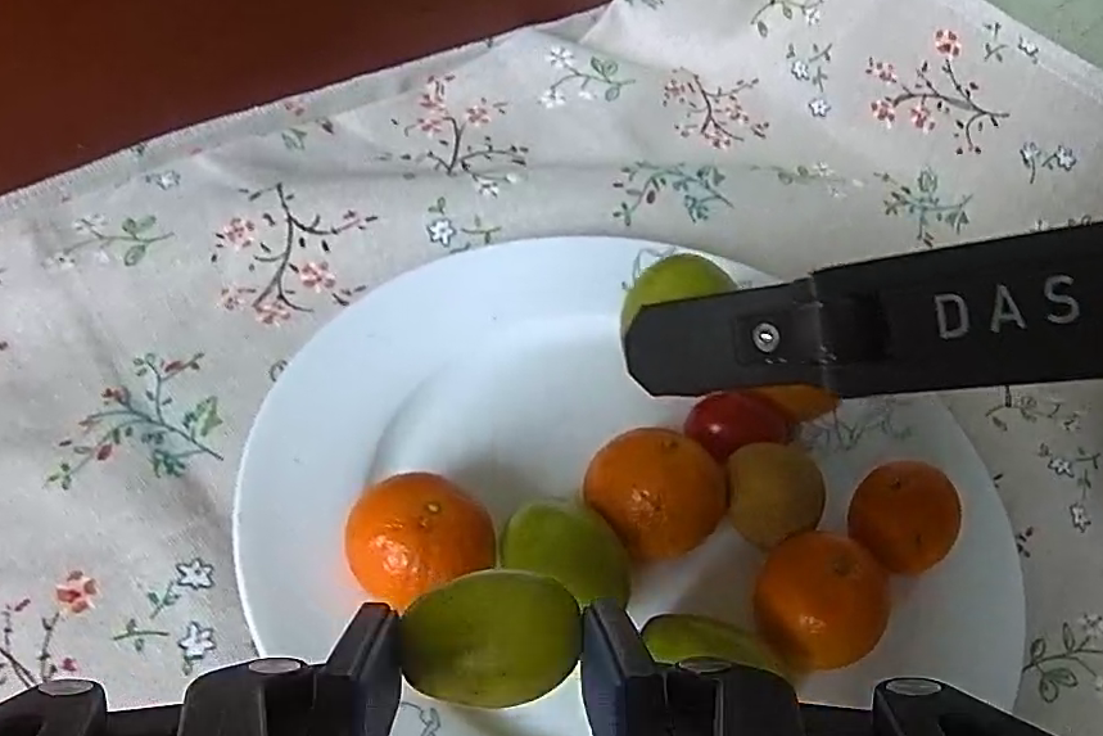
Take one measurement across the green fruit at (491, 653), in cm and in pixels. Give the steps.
True size ≈ 2.2 cm
Endpoints: (487, 572), (494, 709)
Size in the image = √((494 - 487)² + (709 - 572)²) = 137 px
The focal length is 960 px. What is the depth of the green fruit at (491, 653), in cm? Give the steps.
Depth = focal length · true size / size in the image = 960 · 2.2 / 137 = 15.4 cm
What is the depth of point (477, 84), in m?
0.373
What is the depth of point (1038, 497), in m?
0.261
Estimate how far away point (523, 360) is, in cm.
27.3
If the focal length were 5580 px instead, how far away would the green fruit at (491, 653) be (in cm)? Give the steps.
Depth = focal length · true size / size in the image = 5580 · 2.2 / 137 = 89.6 cm
